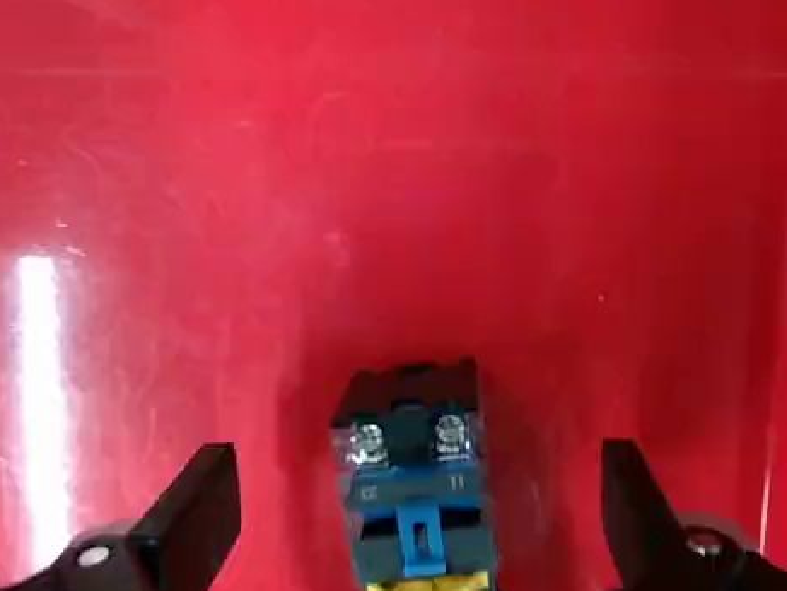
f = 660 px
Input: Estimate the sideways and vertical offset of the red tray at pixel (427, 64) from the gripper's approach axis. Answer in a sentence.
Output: The in-plane displacement from the gripper axis to the red tray at pixel (427, 64) amounts to 0.1 centimeters right and 9.1 centimeters up.
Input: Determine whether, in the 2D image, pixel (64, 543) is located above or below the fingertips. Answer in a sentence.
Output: Pixel (64, 543) appears below the fingertips in the 2D image.
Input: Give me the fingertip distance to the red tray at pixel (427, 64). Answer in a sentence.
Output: The gap from the gripper tips to the red tray at pixel (427, 64) is around 9.1 centimeters.
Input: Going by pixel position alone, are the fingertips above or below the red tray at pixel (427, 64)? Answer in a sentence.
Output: In the photo, the fingertips are below the red tray at pixel (427, 64).
